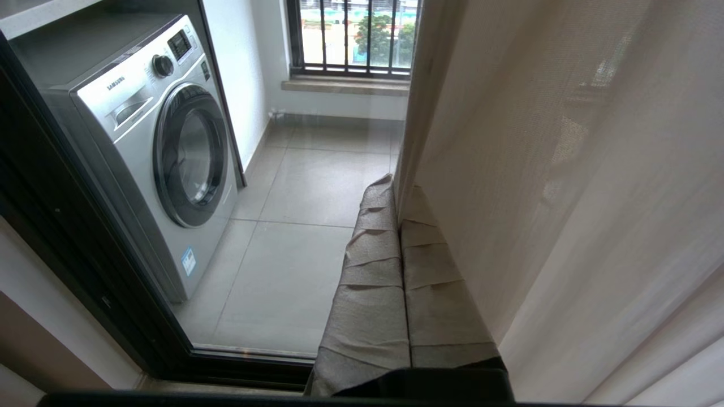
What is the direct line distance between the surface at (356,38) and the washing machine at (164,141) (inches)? ~41.7 inches
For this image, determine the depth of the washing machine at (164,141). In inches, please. Close to 37.1 inches.
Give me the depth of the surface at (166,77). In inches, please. Looks like 37.3 inches.
